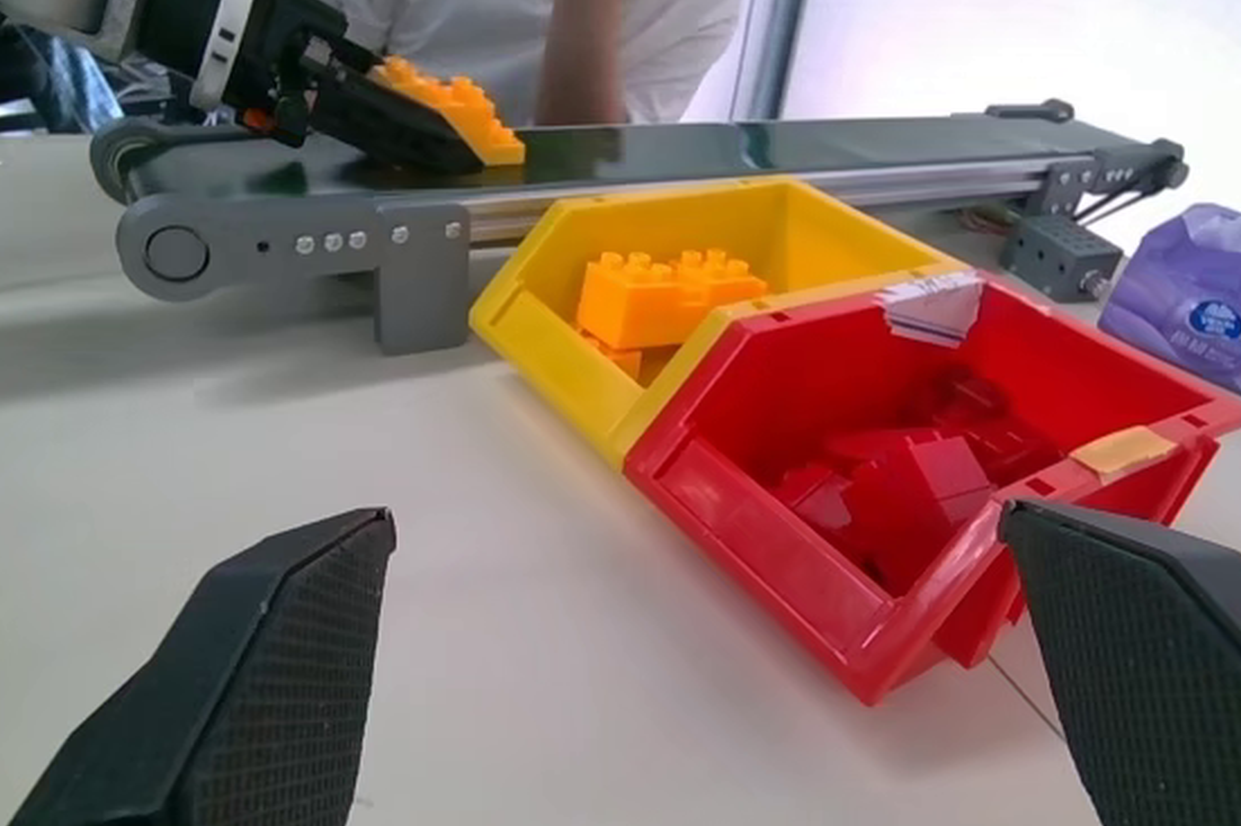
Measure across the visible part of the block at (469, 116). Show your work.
Real span ≈ 7.5 cm
Edges: (390, 57), (524, 157)
Span in pixels = √((524 − 390)² + (157 − 57)²) = 167 px
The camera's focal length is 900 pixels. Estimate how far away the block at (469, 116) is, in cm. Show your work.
Depth = focal length × real span / span in pixels = 900 × 7.5 / 167 = 40.4 cm
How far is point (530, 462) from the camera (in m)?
0.35
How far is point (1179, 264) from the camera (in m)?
0.51
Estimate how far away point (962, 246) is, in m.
0.64
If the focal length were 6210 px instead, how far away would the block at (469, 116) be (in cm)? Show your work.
Depth = focal length × real span / span in pixels = 6210 × 7.5 / 167 = 278.9 cm
